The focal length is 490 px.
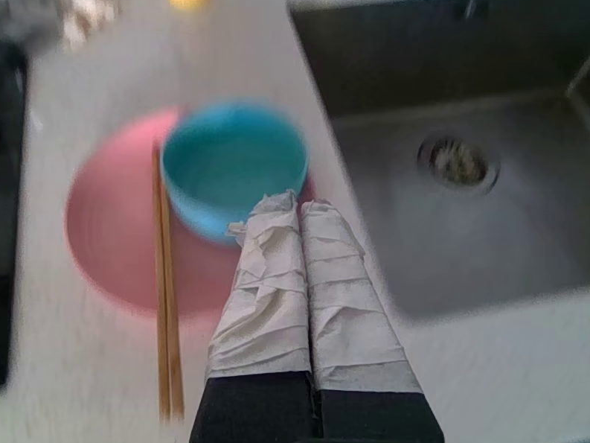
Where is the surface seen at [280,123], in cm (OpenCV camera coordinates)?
(-1.3, -7.8, 38.8)

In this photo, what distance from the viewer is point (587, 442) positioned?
36.5cm

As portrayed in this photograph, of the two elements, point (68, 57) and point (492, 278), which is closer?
point (68, 57)

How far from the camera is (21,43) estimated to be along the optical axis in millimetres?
474

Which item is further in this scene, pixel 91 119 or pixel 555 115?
pixel 555 115

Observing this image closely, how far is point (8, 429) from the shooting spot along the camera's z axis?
0.990 feet

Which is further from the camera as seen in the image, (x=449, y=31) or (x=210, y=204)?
(x=449, y=31)

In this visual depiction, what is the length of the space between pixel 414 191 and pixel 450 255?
10.6cm

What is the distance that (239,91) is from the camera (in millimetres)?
481

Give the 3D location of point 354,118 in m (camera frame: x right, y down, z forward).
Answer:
(0.088, -0.159, 0.758)

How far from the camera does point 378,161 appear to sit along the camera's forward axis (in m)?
0.722

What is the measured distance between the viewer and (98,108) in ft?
1.492

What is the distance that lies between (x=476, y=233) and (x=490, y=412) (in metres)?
0.352

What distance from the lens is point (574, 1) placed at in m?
0.697

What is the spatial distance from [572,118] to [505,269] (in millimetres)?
313

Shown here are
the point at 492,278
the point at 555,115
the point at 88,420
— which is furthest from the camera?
the point at 555,115

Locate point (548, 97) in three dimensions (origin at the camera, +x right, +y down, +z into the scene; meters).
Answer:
(0.404, -0.198, 0.819)

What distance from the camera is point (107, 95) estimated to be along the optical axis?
0.466m

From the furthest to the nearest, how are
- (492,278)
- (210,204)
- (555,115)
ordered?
(555,115) > (492,278) > (210,204)

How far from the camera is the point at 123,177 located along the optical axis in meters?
0.402

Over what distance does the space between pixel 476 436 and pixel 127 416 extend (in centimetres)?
24.4

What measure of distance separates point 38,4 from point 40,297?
323mm

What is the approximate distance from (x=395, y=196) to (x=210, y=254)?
0.378 m
